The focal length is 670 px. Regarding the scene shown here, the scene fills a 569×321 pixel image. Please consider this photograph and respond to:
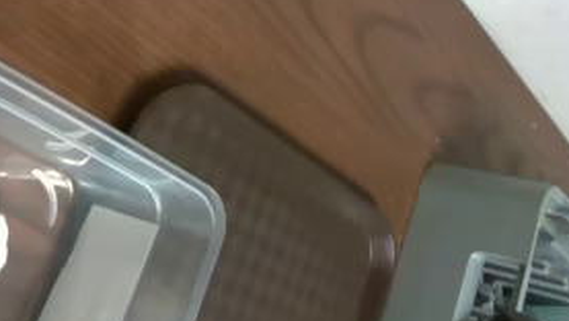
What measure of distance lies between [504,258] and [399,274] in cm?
8.4

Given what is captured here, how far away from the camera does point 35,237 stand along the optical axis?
32.6 cm

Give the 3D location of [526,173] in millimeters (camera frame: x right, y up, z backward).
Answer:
(265, -13, -810)

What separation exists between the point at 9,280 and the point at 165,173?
112mm

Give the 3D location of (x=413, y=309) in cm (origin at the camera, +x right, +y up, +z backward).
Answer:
(10.2, -12.1, -58.4)

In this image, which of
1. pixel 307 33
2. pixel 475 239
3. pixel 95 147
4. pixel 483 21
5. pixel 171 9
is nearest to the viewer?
pixel 95 147

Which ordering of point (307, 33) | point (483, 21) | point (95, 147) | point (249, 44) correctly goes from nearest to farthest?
point (95, 147) → point (249, 44) → point (307, 33) → point (483, 21)

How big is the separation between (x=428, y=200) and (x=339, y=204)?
0.399 ft

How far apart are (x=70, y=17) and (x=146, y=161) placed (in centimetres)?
11.3

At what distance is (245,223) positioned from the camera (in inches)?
17.71

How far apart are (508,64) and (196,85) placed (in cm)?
45.5

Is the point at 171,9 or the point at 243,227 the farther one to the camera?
the point at 243,227

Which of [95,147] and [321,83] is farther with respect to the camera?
[321,83]

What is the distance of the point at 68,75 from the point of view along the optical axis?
1.092 ft

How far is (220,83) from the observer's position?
41.8 centimetres

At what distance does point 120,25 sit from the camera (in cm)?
35.4

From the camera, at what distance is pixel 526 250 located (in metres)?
0.562

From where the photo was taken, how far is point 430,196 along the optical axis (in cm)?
61.6

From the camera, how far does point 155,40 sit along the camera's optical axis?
37.4 centimetres

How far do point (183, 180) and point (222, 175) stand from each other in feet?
0.496

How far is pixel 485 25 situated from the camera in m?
0.690

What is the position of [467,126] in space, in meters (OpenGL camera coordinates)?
(0.171, 0.034, -0.684)

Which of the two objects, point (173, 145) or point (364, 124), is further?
point (364, 124)
